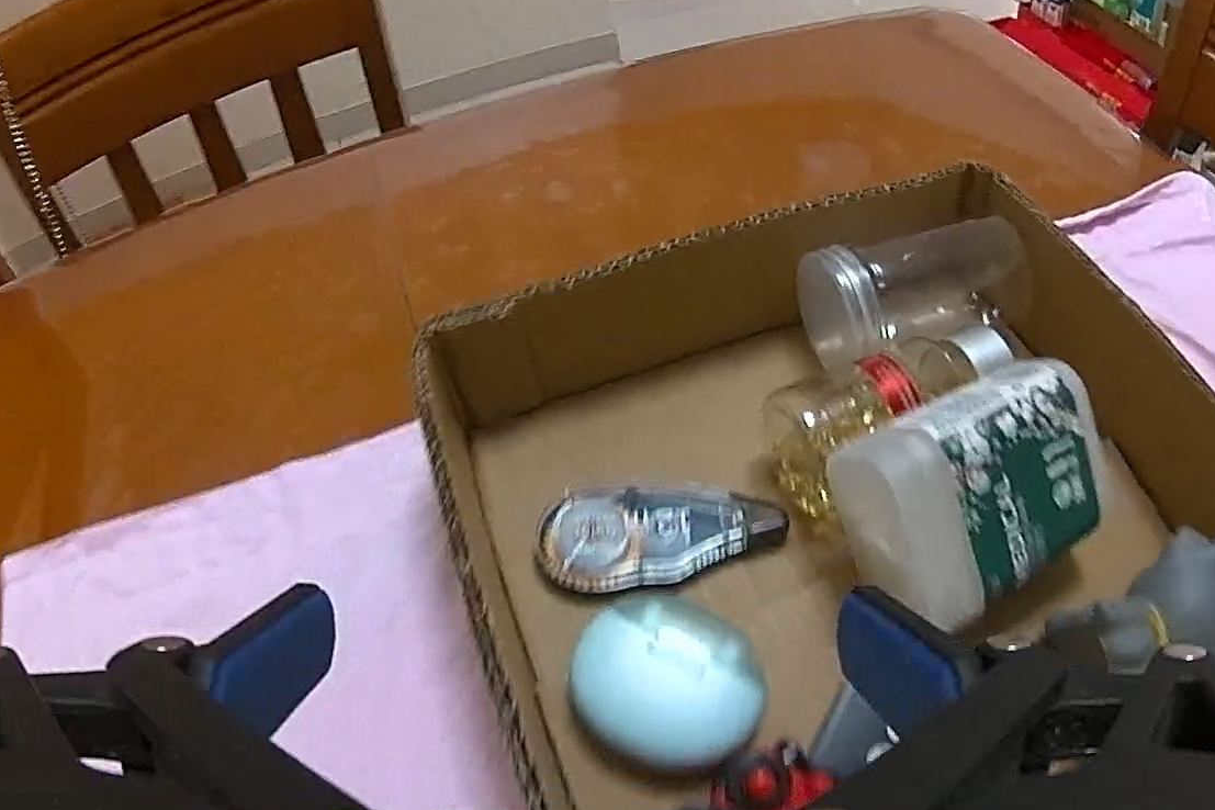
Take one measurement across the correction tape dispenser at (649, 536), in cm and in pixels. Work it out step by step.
True span ≈ 8.7 cm
Edge pixels: (536, 550), (787, 520)
Apparent span = sqrt((787 - 536)^2 + (550 - 520)^2) = 253 px
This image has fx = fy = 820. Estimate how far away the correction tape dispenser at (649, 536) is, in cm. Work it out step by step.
Distance = focal length * true span / apparent span = 820 * 8.7 / 253 = 28.2 cm
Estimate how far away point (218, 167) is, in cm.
69.8
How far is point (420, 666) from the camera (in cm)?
27.8
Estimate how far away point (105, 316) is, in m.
0.43
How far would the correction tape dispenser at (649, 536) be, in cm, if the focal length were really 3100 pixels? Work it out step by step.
Distance = focal length * true span / apparent span = 3100 * 8.7 / 253 = 106.6 cm
